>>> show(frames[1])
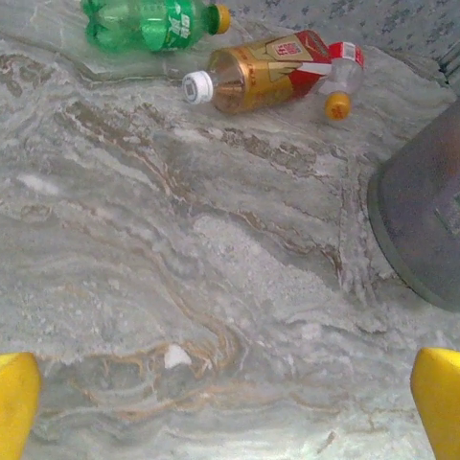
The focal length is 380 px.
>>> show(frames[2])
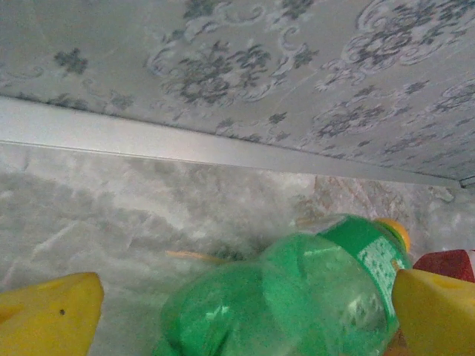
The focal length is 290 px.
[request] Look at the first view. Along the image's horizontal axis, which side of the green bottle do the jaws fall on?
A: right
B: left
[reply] A
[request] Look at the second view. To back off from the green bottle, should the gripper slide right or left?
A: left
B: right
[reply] A
